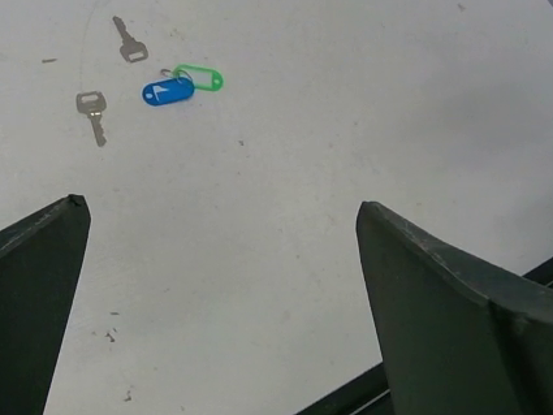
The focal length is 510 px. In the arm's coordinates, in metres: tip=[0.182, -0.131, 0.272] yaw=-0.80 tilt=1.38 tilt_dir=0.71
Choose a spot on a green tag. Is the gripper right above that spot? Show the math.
Green tag: pixel (208, 81)
Where the gripper would land: (110, 332)
Error right in the image ≈ 0.062 m
Error up in the image ≈ 0.231 m
Image right, in the arm's axes = (cos(yaw), sin(yaw)) = (cos(-0.80), sin(-0.80)) = (0.697, -0.717)
Image up, in the arm's axes = (-sin(yaw), cos(yaw)) = (0.717, 0.697)
Move = error right · image right + error up · image up = 0.062 · (0.697, -0.717) + 0.231 · (0.717, 0.697) = (0.209, 0.117) m
Target = tip + move = (0.182, -0.131) + (0.209, 0.117) = (0.391, -0.014) m
Distance to move = √(0.209² + 0.117²) = 0.240 m
Lined up (within 0.02 m)? 0.240 ≥ 0.02, so no
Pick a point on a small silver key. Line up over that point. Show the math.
Small silver key: pixel (90, 100)
Where the gripper would land: (110, 332)
Error right in the image ≈ -0.042 m
Error up in the image ≈ 0.187 m
Image right, in the arm's axes = (cos(yaw), sin(yaw)) = (cos(-0.80), sin(-0.80)) = (0.697, -0.717)
Image up, in the arm's axes = (-sin(yaw), cos(yaw)) = (0.717, 0.697)
Move = error right · image right + error up · image up = -0.042 · (0.697, -0.717) + 0.187 · (0.717, 0.697) = (0.105, 0.160) m
Target = tip + move = (0.182, -0.131) + (0.105, 0.160) = (0.287, 0.029) m
Distance to move = √(0.105² + 0.160²) = 0.191 m
Lined up before moving (within 0.02 m)? 0.191 ≥ 0.02, so no
